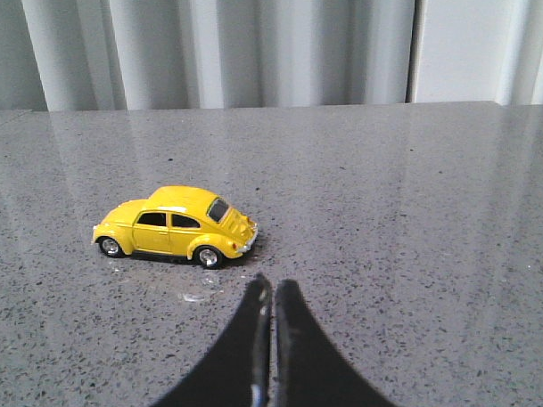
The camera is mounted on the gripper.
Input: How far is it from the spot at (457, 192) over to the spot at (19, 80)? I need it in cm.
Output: 66.4cm
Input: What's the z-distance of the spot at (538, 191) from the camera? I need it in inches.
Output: 14.5in
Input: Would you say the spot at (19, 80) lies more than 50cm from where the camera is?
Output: yes
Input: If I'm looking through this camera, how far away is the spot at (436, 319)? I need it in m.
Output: 0.237m
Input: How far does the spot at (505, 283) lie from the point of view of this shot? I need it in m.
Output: 0.261m
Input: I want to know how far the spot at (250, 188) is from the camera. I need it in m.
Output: 0.394m
